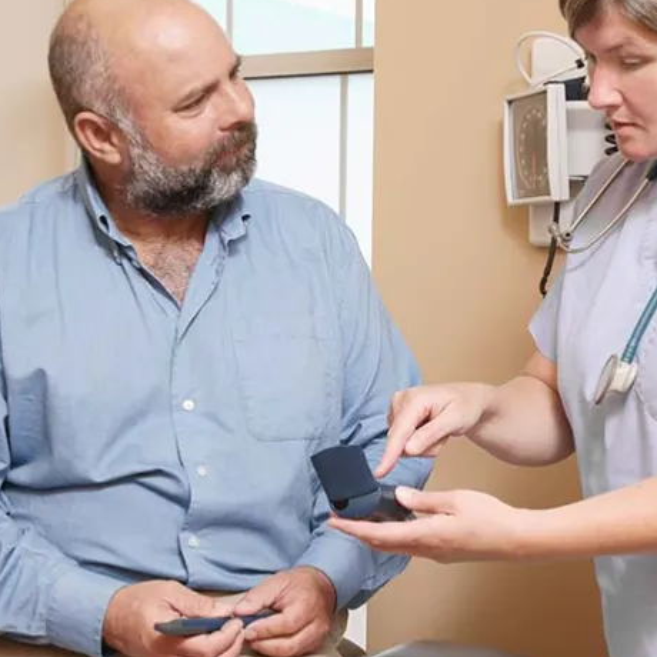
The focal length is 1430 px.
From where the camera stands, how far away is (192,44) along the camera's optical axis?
5.74 feet

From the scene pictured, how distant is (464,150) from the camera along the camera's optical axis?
2.21m

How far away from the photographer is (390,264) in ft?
7.50

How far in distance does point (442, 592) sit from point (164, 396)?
30.7 inches

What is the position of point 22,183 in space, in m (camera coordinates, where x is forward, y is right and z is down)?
(3.22, -0.68, -0.32)

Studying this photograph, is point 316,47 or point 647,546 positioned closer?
point 647,546

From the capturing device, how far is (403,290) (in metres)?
2.28

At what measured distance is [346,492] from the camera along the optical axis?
4.95 ft

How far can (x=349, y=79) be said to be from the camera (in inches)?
112

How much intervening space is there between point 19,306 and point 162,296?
0.56 feet

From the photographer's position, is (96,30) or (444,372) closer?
(96,30)

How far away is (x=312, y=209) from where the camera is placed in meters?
1.91

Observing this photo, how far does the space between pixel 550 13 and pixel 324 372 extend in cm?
71

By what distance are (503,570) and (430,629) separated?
0.17 m

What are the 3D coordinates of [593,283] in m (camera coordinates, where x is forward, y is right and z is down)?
(1.71, 0.32, -0.05)

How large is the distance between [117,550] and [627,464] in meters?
0.60

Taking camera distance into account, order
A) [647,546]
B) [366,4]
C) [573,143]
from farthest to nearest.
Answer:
[366,4] → [573,143] → [647,546]

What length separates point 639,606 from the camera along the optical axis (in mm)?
1590

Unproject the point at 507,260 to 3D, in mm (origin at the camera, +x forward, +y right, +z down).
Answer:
(2188, 276, -105)

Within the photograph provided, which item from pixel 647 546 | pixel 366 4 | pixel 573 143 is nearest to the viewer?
pixel 647 546

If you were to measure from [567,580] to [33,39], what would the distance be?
1.77 metres

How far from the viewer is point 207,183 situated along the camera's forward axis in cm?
176
